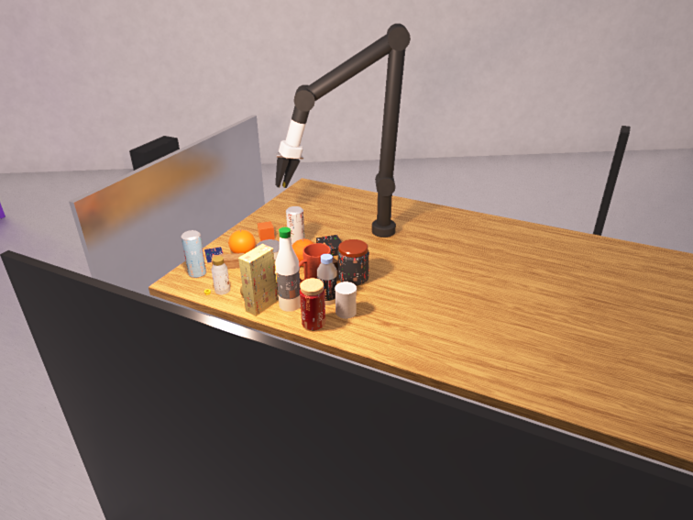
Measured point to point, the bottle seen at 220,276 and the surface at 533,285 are 2.9 feet apart.
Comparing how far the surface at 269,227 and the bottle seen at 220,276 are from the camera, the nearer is the bottle seen at 220,276.
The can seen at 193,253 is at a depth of 5.1 feet.
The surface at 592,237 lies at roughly 5.9 feet from the camera.
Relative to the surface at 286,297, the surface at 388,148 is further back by 0.7 feet.
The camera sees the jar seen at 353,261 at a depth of 4.9 feet.
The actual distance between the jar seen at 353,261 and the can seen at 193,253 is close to 1.5 feet.
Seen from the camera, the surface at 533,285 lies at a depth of 5.1 feet.
